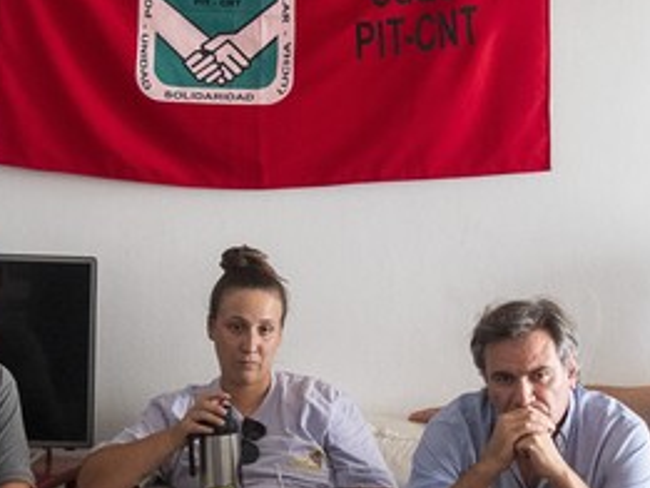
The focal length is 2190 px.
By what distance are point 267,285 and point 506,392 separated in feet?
2.37

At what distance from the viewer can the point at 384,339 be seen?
16.9 ft

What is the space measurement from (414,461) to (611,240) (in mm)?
967

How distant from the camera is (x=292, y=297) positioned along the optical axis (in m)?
5.20

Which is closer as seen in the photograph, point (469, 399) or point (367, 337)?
point (469, 399)

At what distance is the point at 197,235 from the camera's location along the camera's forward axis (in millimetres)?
5236

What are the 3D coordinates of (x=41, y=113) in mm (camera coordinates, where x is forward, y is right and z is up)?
(5267, -676, 311)

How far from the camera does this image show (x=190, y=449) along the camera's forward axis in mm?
4674

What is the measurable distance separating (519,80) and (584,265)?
0.45m

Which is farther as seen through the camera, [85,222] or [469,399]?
[85,222]

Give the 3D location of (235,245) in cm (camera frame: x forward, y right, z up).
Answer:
(522, -21, 0)

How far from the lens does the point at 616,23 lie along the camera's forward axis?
5027 millimetres

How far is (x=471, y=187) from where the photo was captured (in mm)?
5102

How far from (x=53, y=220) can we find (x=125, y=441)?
0.77 metres

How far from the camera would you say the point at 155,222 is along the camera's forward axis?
5.25m

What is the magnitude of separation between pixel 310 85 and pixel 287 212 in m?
0.30

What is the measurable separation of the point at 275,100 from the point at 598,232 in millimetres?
821

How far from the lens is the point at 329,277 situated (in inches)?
204

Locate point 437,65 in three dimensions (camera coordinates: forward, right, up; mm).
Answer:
(5107, 261, 413)

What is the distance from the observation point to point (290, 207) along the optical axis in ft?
17.0

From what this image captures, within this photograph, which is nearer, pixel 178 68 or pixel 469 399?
pixel 469 399
